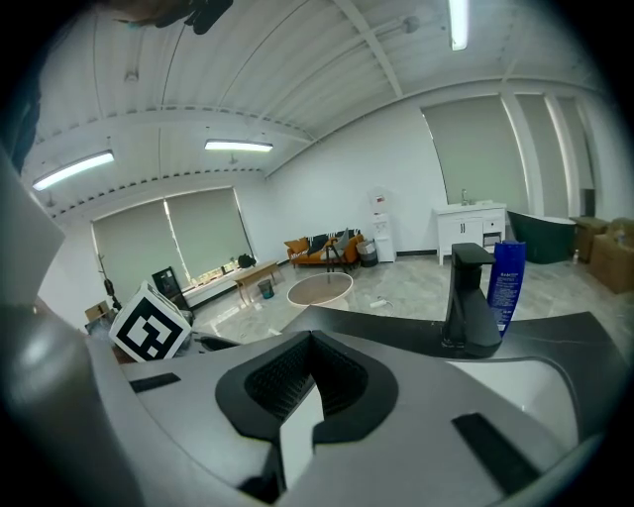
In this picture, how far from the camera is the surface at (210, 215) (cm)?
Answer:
304.4 cm
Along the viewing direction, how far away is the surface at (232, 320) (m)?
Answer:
1.978 m
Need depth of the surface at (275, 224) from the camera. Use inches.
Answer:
167.2 in
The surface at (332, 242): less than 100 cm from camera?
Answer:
nope
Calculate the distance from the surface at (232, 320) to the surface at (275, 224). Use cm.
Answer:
297.6 cm
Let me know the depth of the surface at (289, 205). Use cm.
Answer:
381.3 cm
